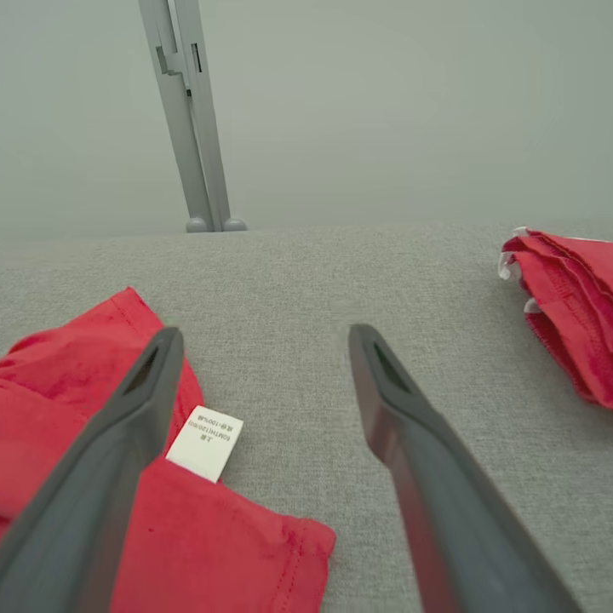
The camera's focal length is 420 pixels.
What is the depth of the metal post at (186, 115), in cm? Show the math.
Physical size ≈ 7.7 cm
Edges: (166, 120), (214, 110)
Size in pixels = √((214 - 166)² + (120 - 110)²) = 49 px
Distance from the camera = focal length × physical size / size in pixels = 420 × 7.7 / 49 = 66.0 cm
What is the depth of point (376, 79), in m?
0.564
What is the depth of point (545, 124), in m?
0.571
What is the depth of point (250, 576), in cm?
16.5
